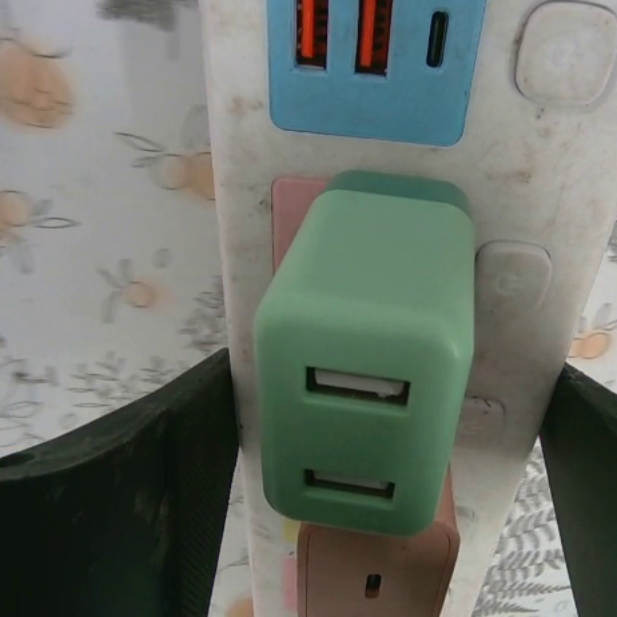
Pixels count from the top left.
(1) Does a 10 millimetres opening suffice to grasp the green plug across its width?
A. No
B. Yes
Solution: A
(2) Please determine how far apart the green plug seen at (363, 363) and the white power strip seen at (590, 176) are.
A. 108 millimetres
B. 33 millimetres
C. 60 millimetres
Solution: C
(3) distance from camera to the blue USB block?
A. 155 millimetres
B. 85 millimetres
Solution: B
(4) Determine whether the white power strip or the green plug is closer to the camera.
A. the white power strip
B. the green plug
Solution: B
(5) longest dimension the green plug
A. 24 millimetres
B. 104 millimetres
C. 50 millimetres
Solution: C
